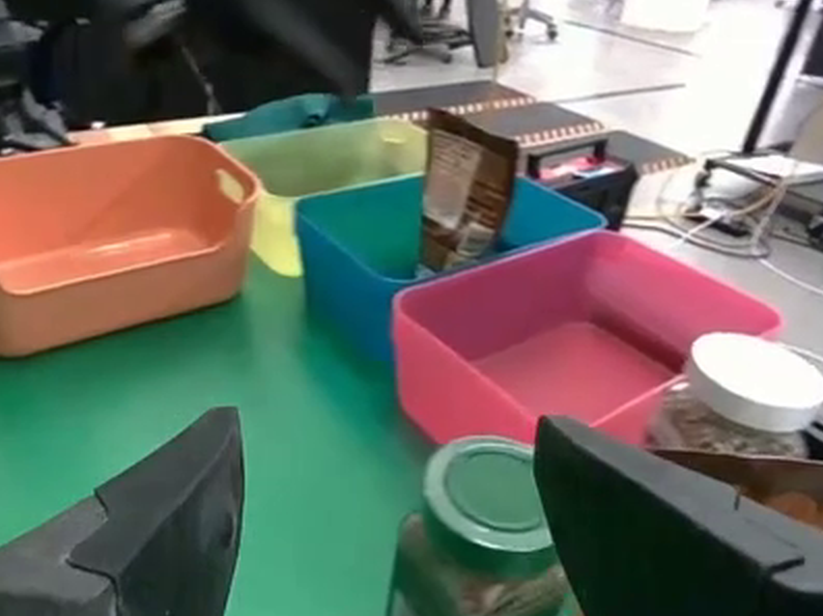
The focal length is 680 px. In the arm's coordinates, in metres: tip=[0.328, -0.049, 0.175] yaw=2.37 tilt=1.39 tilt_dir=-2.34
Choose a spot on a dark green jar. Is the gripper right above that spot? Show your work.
Dark green jar: pixel (475, 567)
Going straight down, the gripper lands: below the picture
Gap right in the picture ≈ 0.030 m
Gap up in the picture ≈ 0.042 m
Picture right, in the arm's axes = (cos(yaw), sin(yaw)) = (cos(2.37), sin(2.37)) = (-0.717, 0.697)
Picture up, in the arm's axes = (-sin(yaw), cos(yaw)) = (-0.697, -0.717)
Move = gap right * picture right + gap up * picture up = 0.030 * (-0.717, 0.697) + 0.042 * (-0.697, -0.717) = (-0.051, -0.009) m
New position = tip + move = (0.328, -0.049) + (-0.051, -0.009) = (0.277, -0.058) m
Distance to move = sqrt((-0.051)^2 + (-0.009)^2) = 0.052 m
Lined up (within 0.02 m)? 0.052 >= 0.02, so no
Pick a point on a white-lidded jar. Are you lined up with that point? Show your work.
White-lidded jar: pixel (741, 407)
Going straight down, the gripper lands: below the picture
Gap right in the picture ≈ 0.136 m
Gap up in the picture ≈ 0.107 m
Picture right, in the arm's axes = (cos(yaw), sin(yaw)) = (cos(2.37), sin(2.37)) = (-0.717, 0.697)
Picture up, in the arm's axes = (-sin(yaw), cos(yaw)) = (-0.697, -0.717)
Move = gap right * picture right + gap up * picture up = 0.136 * (-0.717, 0.697) + 0.107 * (-0.697, -0.717) = (-0.172, 0.018) m
New position = tip + move = (0.328, -0.049) + (-0.172, 0.018) = (0.156, -0.031) m
Distance to move = sqrt((-0.172)^2 + 0.018^2) = 0.173 m
Lined up (within 0.02 m)? 0.173 >= 0.02, so no
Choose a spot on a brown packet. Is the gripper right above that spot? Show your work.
Brown packet: pixel (467, 191)
Going straight down, the gripper lands: below the picture
Gap right in the picture ≈ 0.076 m
Gap up in the picture ≈ 0.338 m
Picture right, in the arm's axes = (cos(yaw), sin(yaw)) = (cos(2.37), sin(2.37)) = (-0.717, 0.697)
Picture up, in the arm's axes = (-sin(yaw), cos(yaw)) = (-0.697, -0.717)
Move = gap right * picture right + gap up * picture up = 0.076 * (-0.717, 0.697) + 0.338 * (-0.697, -0.717) = (-0.290, -0.189) m
New position = tip + move = (0.328, -0.049) + (-0.290, -0.189) = (0.038, -0.238) m
Distance to move = sqrt((-0.290)^2 + (-0.189)^2) = 0.346 m
Lined up (within 0.02 m)? 0.346 >= 0.02, so no
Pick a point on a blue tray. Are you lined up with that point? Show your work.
Blue tray: pixel (374, 237)
Going straight down, the gripper lands: below the picture
Gap right in the picture ≈ 0.019 m
Gap up in the picture ≈ 0.373 m
Picture right, in the arm's axes = (cos(yaw), sin(yaw)) = (cos(2.37), sin(2.37)) = (-0.717, 0.697)
Picture up, in the arm's axes = (-sin(yaw), cos(yaw)) = (-0.697, -0.717)
Move = gap right * picture right + gap up * picture up = 0.019 * (-0.717, 0.697) + 0.373 * (-0.697, -0.717) = (-0.274, -0.254) m
New position = tip + move = (0.328, -0.049) + (-0.274, -0.254) = (0.054, -0.303) m
Distance to move = sqrt((-0.274)^2 + (-0.254)^2) = 0.374 m
Lined up (within 0.02 m)? 0.374 >= 0.02, so no
